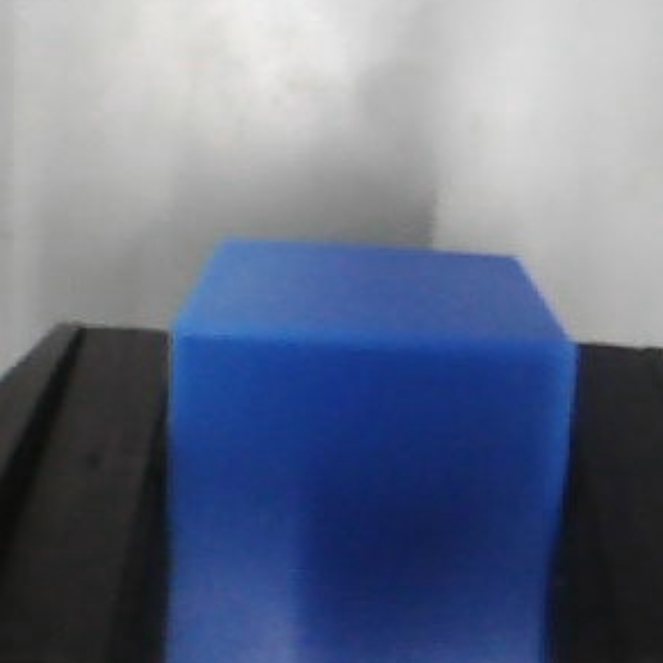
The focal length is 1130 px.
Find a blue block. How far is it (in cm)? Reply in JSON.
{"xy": [372, 397], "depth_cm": 10.0}
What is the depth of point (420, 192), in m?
0.19
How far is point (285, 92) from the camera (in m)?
0.19
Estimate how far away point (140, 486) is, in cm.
9.1
